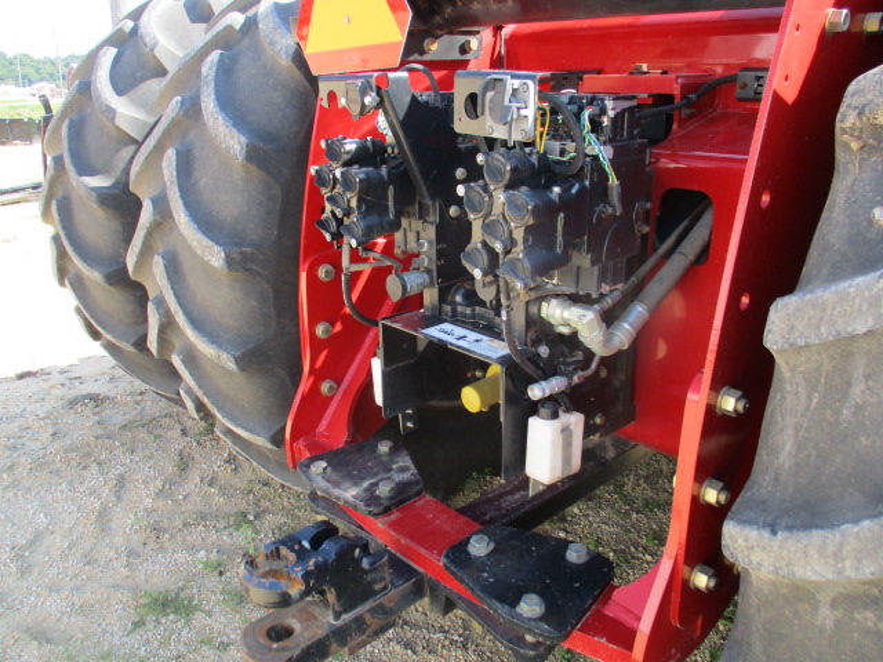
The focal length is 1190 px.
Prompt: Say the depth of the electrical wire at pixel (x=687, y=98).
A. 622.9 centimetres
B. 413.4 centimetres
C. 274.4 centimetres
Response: C

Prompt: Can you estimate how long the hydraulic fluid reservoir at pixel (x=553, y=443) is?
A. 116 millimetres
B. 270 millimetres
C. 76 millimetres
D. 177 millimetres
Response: D

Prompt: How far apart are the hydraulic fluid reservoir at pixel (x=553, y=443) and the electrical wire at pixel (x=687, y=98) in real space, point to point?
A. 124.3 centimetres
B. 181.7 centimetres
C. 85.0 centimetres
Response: C

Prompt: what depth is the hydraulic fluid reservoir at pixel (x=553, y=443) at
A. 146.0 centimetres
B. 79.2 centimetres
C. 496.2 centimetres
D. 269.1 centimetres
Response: D

